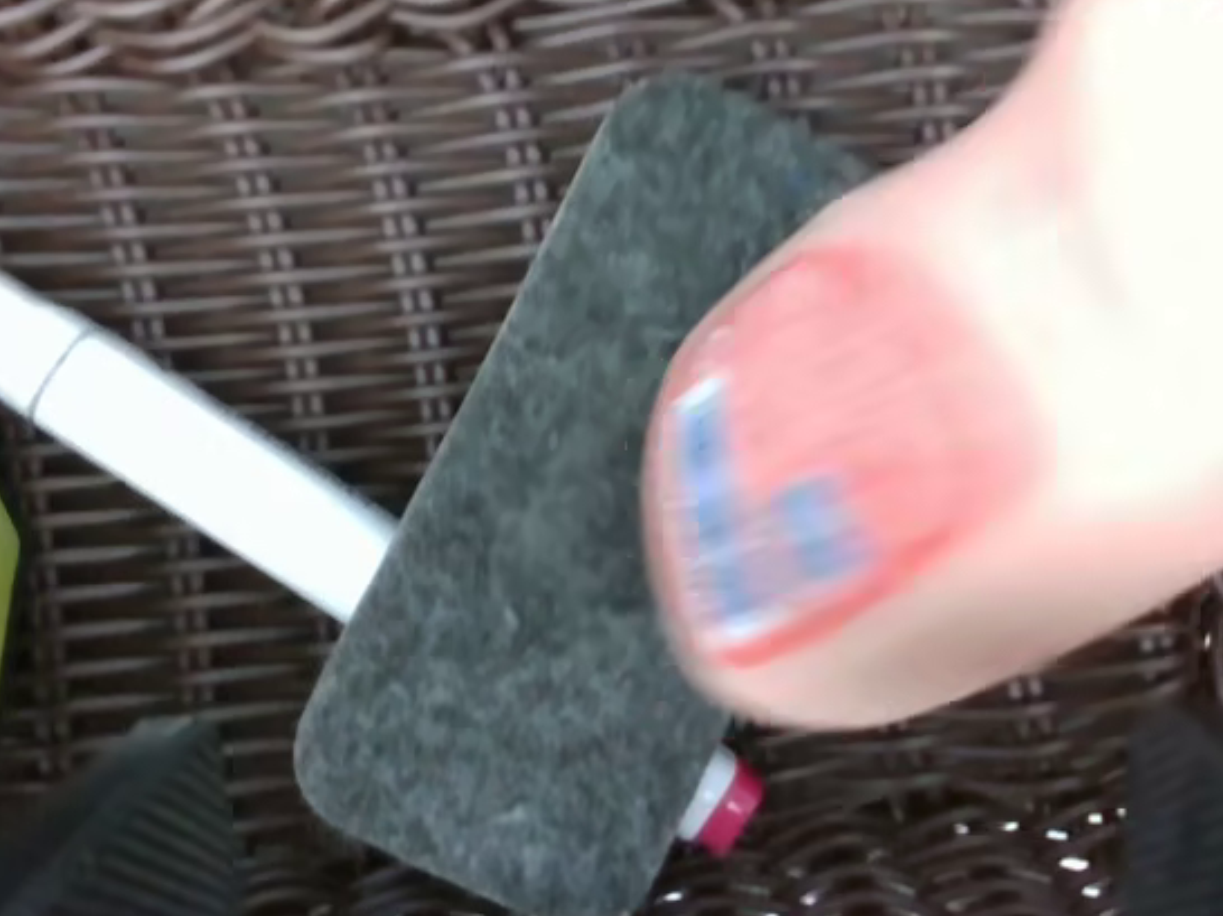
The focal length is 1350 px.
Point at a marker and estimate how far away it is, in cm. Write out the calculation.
Location: (182, 440)
Endpoints: (99, 467), (162, 369)
Apparent size = sqrt((162 - 99)**2 + (467 - 369)**2) = 117 px
Physical size ~ 1.6 cm
Depth = focal length * physical size / apparent size = 1350 * 1.6 / 117 = 18.5 cm
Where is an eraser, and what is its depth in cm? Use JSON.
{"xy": [563, 527], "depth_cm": 17.9}
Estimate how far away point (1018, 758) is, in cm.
20.8
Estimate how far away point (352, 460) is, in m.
0.206
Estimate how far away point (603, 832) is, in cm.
17.7
